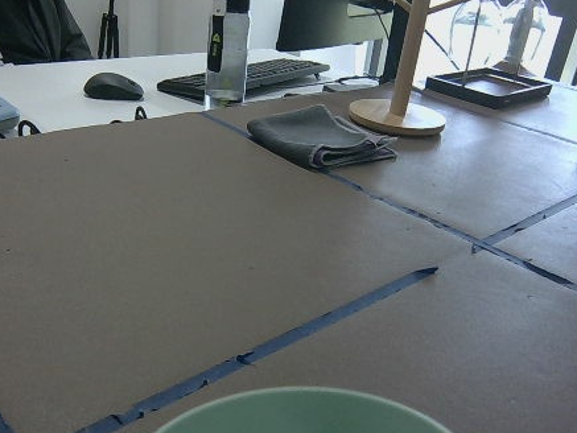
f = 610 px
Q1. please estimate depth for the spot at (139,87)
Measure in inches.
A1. The camera is 45.5 in from the spot at (139,87).

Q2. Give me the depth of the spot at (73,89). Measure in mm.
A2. Looks like 1149 mm.

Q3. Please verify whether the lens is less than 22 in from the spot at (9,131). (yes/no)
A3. no

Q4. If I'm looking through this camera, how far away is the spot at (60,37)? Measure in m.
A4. The depth is 1.474 m.

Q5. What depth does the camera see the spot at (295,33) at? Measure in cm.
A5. Depth: 100.5 cm.

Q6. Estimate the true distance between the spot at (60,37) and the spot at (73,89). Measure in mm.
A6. That's roughly 404 mm.

